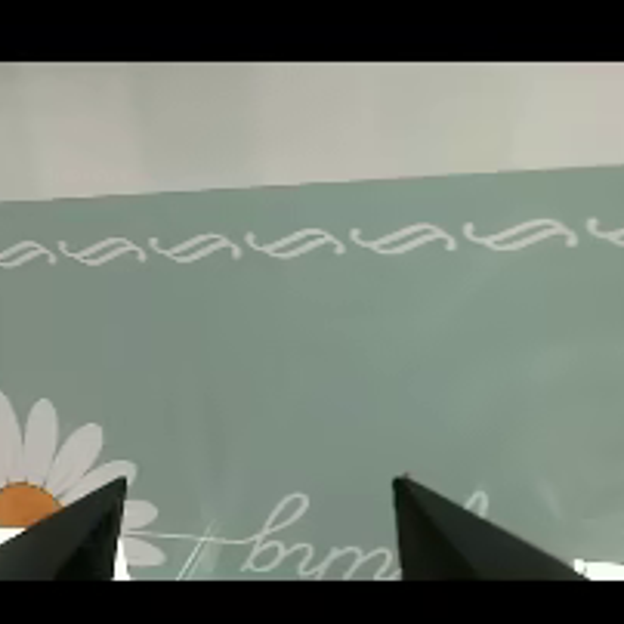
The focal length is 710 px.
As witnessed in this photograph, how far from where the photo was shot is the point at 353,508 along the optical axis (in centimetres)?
27.9

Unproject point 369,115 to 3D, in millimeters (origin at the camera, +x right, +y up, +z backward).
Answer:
(18, 64, -238)

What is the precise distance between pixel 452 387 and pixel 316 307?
0.057 m

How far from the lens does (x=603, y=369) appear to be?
0.812 ft

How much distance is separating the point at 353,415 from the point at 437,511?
100 mm

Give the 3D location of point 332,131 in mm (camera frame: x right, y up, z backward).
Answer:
(6, 60, -241)

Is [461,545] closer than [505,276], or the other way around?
[461,545]

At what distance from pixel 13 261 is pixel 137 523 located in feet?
0.404

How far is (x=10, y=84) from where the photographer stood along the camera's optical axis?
258 millimetres

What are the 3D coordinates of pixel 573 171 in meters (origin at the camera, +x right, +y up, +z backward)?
(0.081, 0.043, -0.232)

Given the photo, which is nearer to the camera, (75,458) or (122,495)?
(122,495)

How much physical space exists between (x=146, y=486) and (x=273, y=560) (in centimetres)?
6.2

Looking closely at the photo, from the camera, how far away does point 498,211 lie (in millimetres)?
239

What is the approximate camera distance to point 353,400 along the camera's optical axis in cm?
26.5

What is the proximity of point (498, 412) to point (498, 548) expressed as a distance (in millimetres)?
116

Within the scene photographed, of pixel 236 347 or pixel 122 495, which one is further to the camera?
pixel 236 347

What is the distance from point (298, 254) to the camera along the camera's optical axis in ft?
0.839

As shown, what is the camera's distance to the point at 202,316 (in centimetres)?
26.8

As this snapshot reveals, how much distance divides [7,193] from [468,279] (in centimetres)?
17.6

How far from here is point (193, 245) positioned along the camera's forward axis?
0.262m

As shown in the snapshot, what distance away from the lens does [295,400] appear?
269 mm
